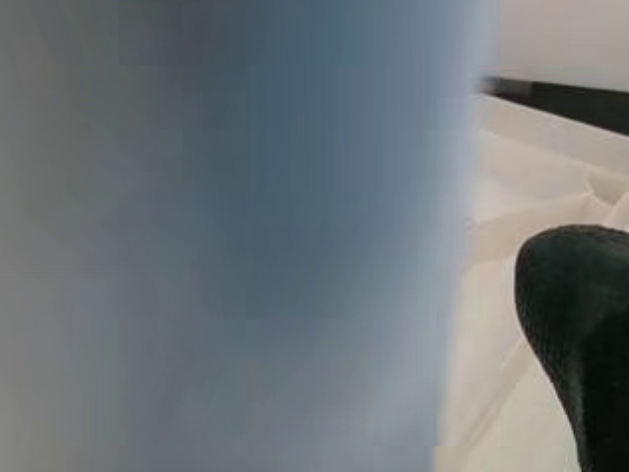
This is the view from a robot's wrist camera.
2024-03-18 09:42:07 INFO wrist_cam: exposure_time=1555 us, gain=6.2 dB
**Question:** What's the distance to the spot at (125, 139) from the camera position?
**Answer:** 4.5 cm

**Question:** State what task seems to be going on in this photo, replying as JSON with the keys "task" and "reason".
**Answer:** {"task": "unclear", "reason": "a blurry blue-grey surface close to the camera blocks most of the view"}

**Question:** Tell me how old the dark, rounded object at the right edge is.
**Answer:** Can't tell from a photo.

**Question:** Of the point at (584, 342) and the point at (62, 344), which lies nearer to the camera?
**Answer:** The point at (62, 344)

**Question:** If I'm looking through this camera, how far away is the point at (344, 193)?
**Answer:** 5.0 cm

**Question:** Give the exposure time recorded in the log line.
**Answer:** 1555 us

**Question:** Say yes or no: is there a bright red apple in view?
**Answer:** No.

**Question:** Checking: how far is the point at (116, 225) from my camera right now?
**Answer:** 4.7 cm

